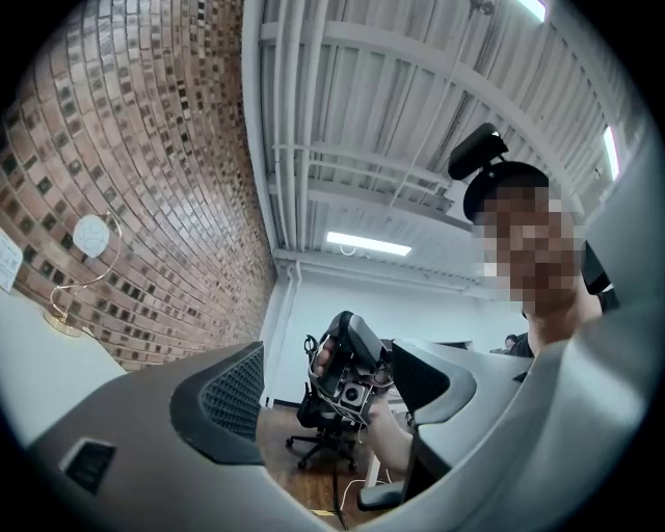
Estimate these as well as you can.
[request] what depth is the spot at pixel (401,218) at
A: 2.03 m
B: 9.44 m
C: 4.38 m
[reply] A
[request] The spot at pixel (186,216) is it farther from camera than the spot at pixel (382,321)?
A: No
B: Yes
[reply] A
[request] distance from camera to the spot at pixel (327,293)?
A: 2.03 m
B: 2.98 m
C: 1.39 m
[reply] B
